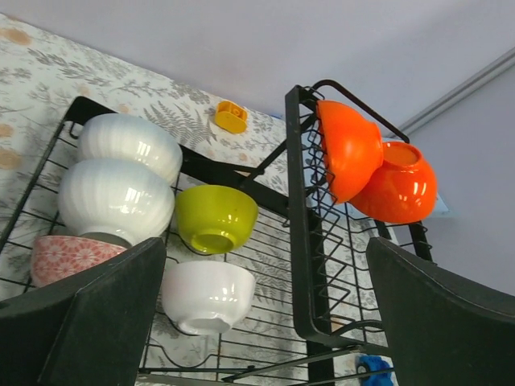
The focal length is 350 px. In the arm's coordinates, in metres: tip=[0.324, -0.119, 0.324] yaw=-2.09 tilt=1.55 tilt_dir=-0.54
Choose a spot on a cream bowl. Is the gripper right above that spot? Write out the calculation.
Cream bowl: at (116, 197)
Going straight down, the gripper lands at: (76, 366)
Offset right in the image: about -0.035 m (as if seen from straight overhead; perspective puts the point's pixel right of the landing spot)
Offset up in the image: about 0.125 m
Image right, in the arm's axes = (cos(yaw), sin(yaw)) = (cos(-2.09), sin(-2.09)) = (-0.496, -0.868)
Image up, in the arm's axes = (-sin(yaw), cos(yaw)) = (0.868, -0.496)
Move = offset right * image right + offset up * image up = -0.035 * (-0.496, -0.868) + 0.125 * (0.868, -0.496) = (0.126, -0.032) m
Target = tip + move = (0.324, -0.119) + (0.126, -0.032) = (0.450, -0.151) m
Distance to move = sqrt(0.126^2 + (-0.032)^2) = 0.130 m
Lined up (within 0.02 m)? 0.130 >= 0.02, so no
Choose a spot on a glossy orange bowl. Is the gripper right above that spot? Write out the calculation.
Glossy orange bowl: at (395, 199)
Going straight down, the gripper lands at: (76, 366)
Offset right in the image: about 0.217 m
Offset up in the image: about 0.159 m
Image right, in the arm's axes = (cos(yaw), sin(yaw)) = (cos(-2.09), sin(-2.09)) = (-0.496, -0.868)
Image up, in the arm's axes = (-sin(yaw), cos(yaw)) = (0.868, -0.496)
Move = offset right * image right + offset up * image up = 0.217 * (-0.496, -0.868) + 0.159 * (0.868, -0.496) = (0.030, -0.267) m
Target = tip + move = (0.324, -0.119) + (0.030, -0.267) = (0.354, -0.386) m
Distance to move = sqrt(0.030^2 + (-0.267)^2) = 0.269 m
Lined up (within 0.02 m)? 0.269 >= 0.02, so no
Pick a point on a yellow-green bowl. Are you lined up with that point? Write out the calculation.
Yellow-green bowl: at (217, 211)
Going straight down, the gripper lands at: (76, 366)
Offset right in the image: about 0.080 m
Offset up in the image: about 0.168 m
Image right, in the arm's axes = (cos(yaw), sin(yaw)) = (cos(-2.09), sin(-2.09)) = (-0.496, -0.868)
Image up, in the arm's axes = (-sin(yaw), cos(yaw)) = (0.868, -0.496)
Move = offset right * image right + offset up * image up = 0.080 * (-0.496, -0.868) + 0.168 * (0.868, -0.496) = (0.106, -0.153) m
Target = tip + move = (0.324, -0.119) + (0.106, -0.153) = (0.430, -0.272) m
Distance to move = sqrt(0.106^2 + (-0.153)^2) = 0.186 m
Lined up (within 0.02 m)? 0.186 >= 0.02, so no
